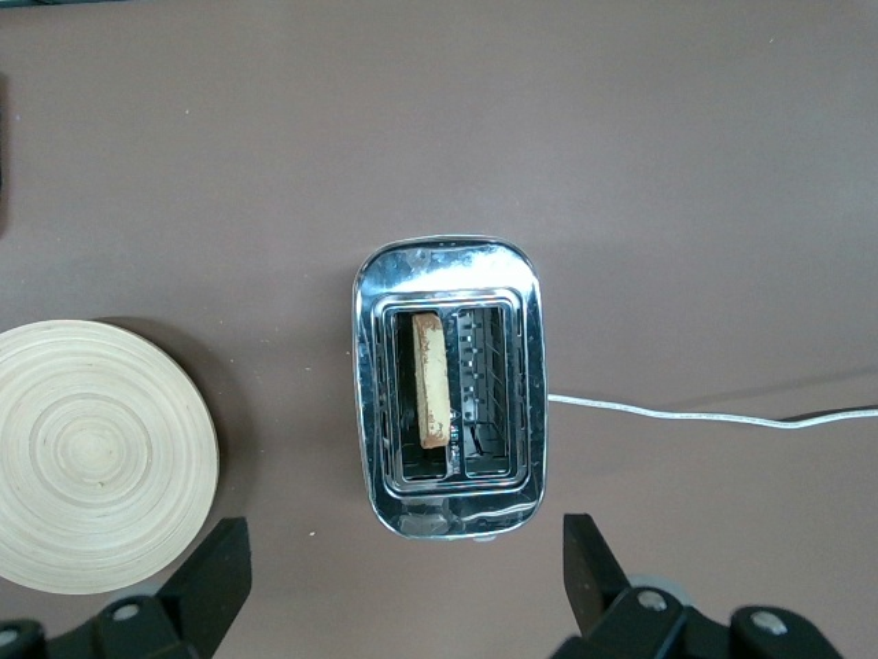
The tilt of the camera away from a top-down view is 6 degrees.
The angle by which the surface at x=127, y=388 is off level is 12 degrees.
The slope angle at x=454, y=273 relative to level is 8 degrees.
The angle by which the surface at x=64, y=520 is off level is 12 degrees.
